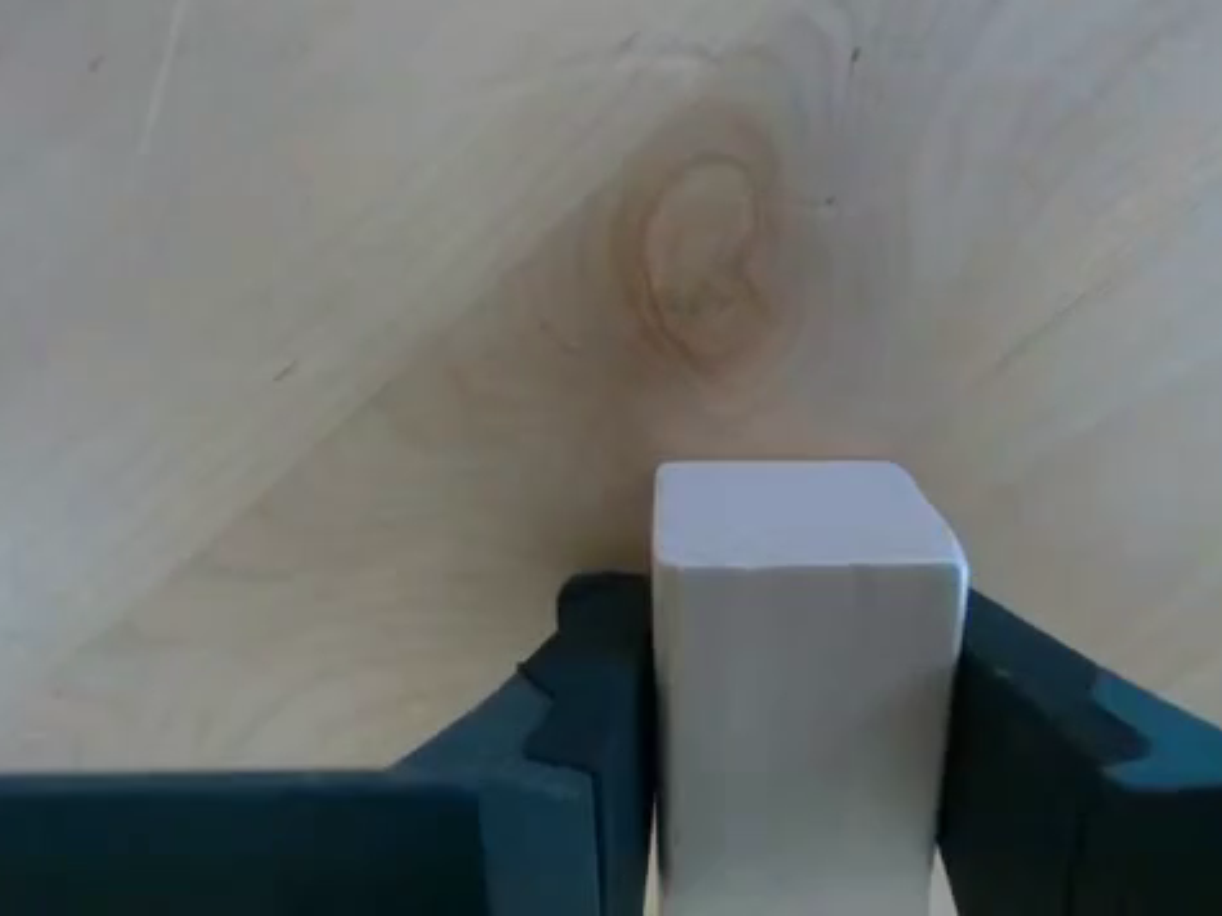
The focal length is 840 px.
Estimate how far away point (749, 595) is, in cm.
7.4
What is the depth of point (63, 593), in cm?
9.9
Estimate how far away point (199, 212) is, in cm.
8.6
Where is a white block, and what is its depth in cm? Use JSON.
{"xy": [814, 577], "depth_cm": 7.4}
